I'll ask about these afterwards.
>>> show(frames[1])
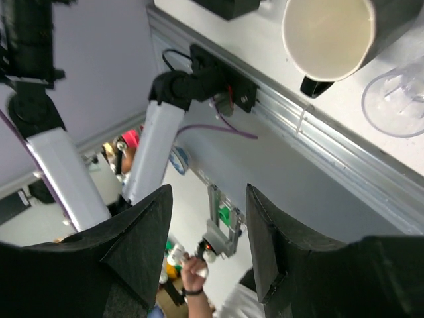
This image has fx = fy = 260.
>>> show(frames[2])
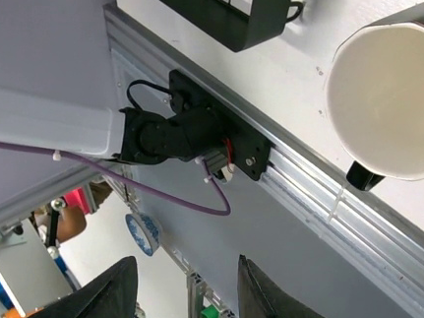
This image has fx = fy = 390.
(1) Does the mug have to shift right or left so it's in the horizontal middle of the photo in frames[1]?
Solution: left
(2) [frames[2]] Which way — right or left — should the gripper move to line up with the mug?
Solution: right
